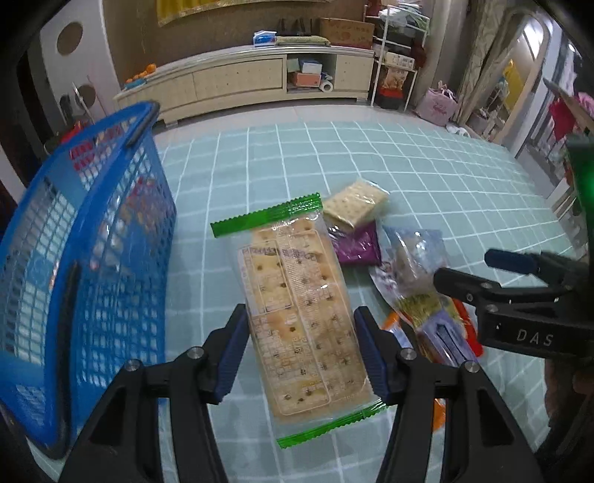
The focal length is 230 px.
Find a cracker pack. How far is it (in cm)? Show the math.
Pixel: (300, 308)
Edge pixels: (251, 334), (350, 305)
Apparent span = √((350 - 251)² + (334 - 305)²) = 103 px
Actual span ≈ 5.4 cm
Depth = focal length × actual span / apparent span = 230 × 5.4 / 103 = 12.1 cm
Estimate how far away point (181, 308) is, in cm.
18.4
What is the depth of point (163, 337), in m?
0.161
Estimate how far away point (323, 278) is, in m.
0.123
